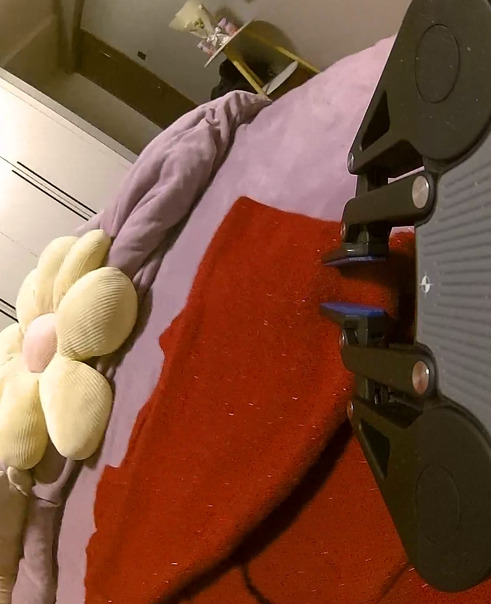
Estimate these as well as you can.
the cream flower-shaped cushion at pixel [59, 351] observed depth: 19.6 in.
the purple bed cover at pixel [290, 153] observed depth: 12.8 in.
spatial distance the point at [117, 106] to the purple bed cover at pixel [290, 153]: 147.9 in.
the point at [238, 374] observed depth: 6.4 in.
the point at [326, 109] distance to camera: 12.1 in.
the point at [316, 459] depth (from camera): 4.5 in.
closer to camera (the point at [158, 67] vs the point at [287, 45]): The point at [287, 45].
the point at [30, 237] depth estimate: 62.0 in.
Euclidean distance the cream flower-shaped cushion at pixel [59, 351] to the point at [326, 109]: 22.5 in.
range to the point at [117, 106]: 116.9 in.
